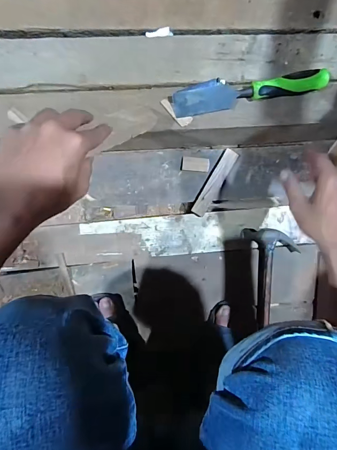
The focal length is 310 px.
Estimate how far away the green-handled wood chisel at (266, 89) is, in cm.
50.5
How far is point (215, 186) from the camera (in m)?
0.634
